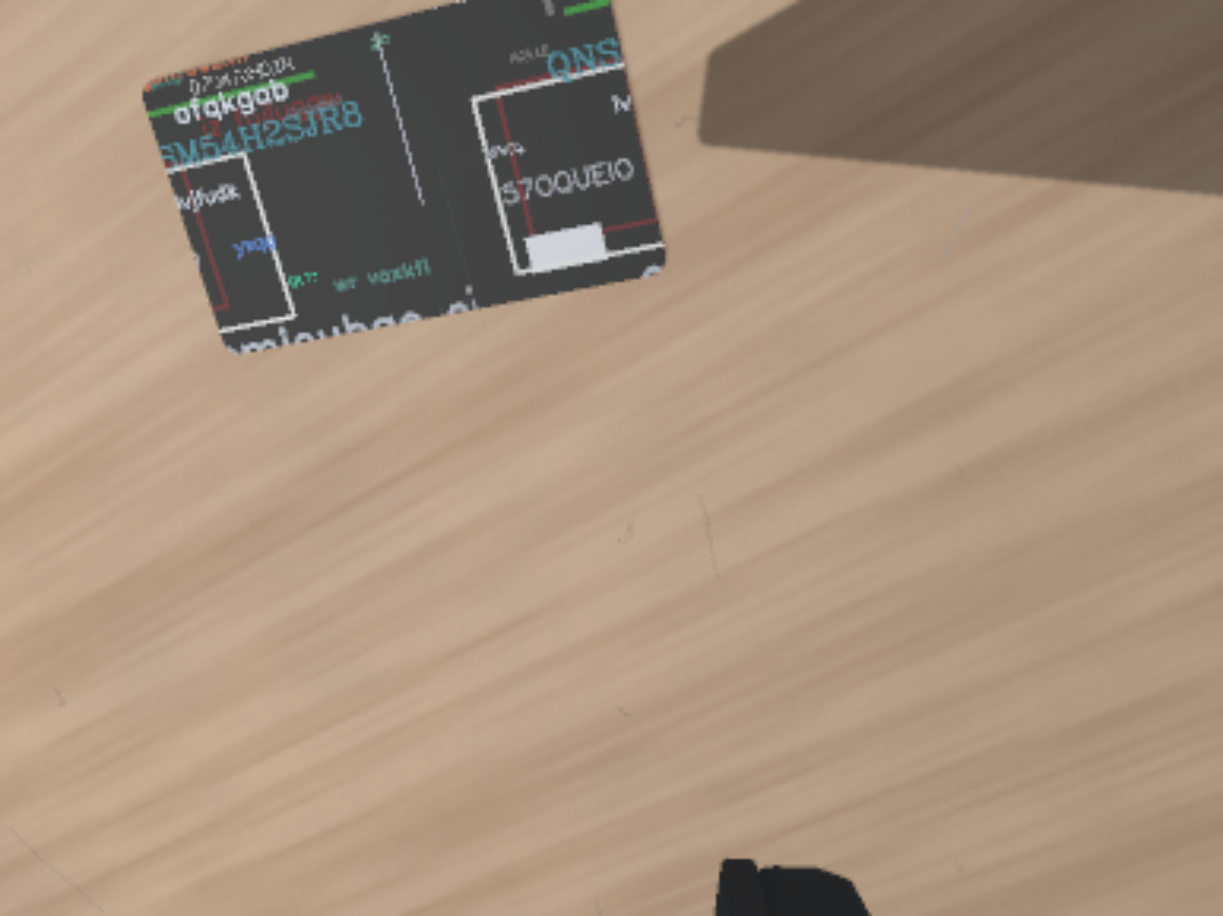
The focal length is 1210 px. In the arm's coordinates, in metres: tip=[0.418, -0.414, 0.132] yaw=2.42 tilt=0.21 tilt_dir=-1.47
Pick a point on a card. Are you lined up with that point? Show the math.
Card: at (413, 166)
Spot straight below the gripper: (553, 302)
Gap right in the picture ≈ -0.025 m
Gap up in the picture ≈ 0.025 m
Picture right, in the arm's axes = (cos(yaw), sin(yaw)) = (cos(2.42), sin(2.42)) = (-0.751, 0.661)
Picture up, in the arm's axes = (-sin(yaw), cos(yaw)) = (-0.661, -0.751)
Move = gap right * picture right + gap up * picture up = -0.025 * (-0.751, 0.661) + 0.025 * (-0.661, -0.751) = (0.002, -0.035) m
New position = tip + move = (0.418, -0.414) + (0.002, -0.035) = (0.420, -0.449) m
Length of the move = sqrt(0.002^2 + (-0.035)^2) = 0.035 m
Lined up (within 0.02 m)? 0.035 >= 0.02, so no
